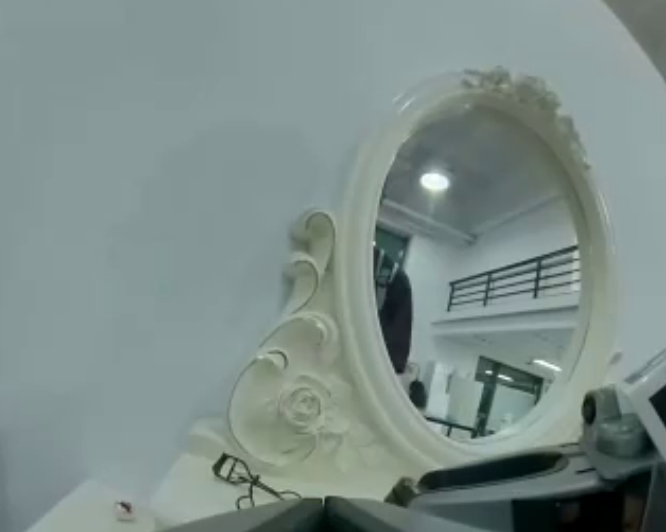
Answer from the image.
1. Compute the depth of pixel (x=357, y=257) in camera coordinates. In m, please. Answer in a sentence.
Measured from the camera, pixel (x=357, y=257) is 0.403 meters away.
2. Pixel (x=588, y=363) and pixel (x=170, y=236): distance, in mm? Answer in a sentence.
Going straight from pixel (x=588, y=363) to pixel (x=170, y=236) covers 704 millimeters.
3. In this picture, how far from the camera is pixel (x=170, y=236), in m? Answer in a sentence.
Seen from the camera, pixel (x=170, y=236) lies at a depth of 0.386 meters.
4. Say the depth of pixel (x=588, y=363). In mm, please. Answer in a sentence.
Pixel (x=588, y=363) lies at roughly 479 millimeters from the camera.
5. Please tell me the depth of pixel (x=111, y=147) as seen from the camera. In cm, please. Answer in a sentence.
The camera is separated from pixel (x=111, y=147) by 39.4 centimeters.
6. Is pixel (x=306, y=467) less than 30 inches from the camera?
yes
